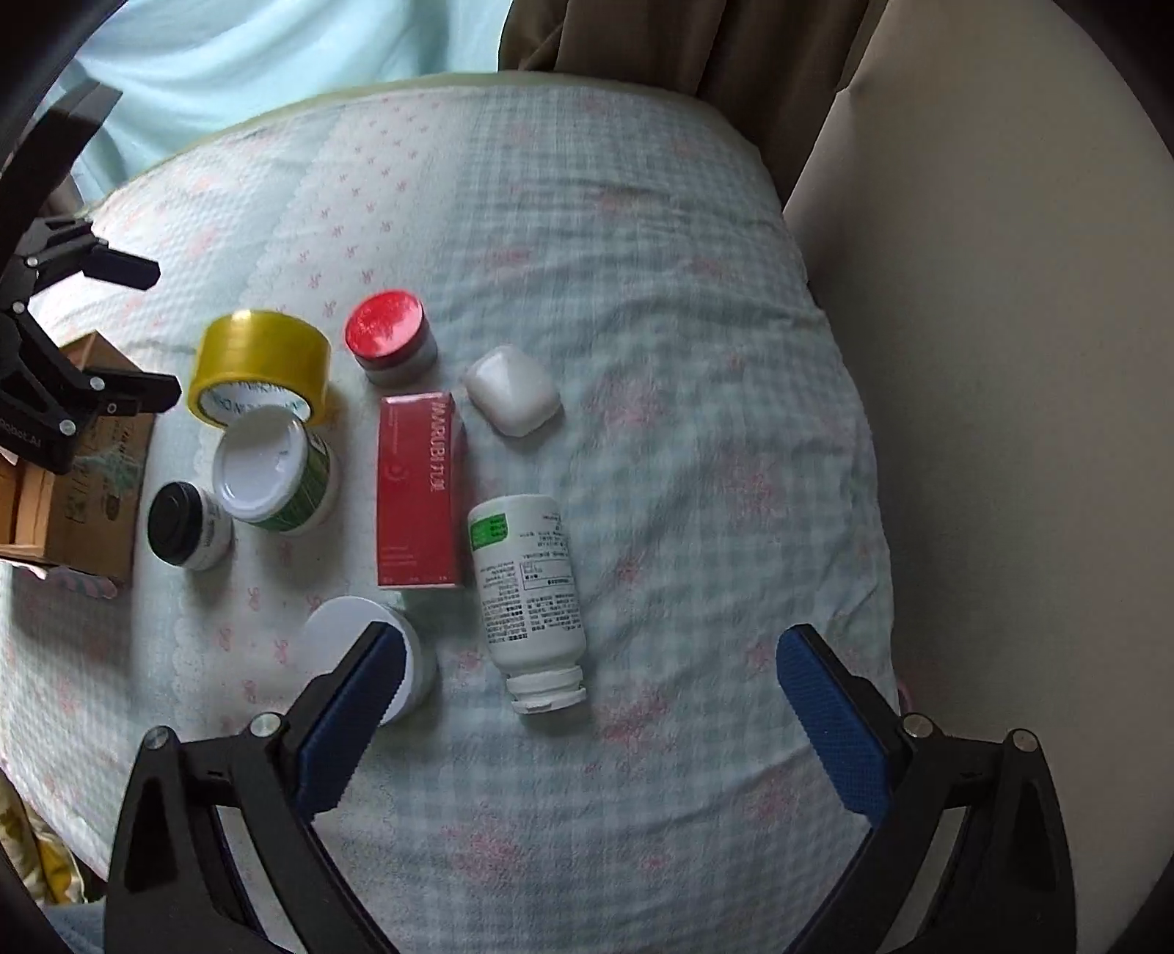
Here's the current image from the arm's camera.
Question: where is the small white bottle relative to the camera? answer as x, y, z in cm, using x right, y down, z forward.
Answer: [-2.8, 4.3, 20.6]

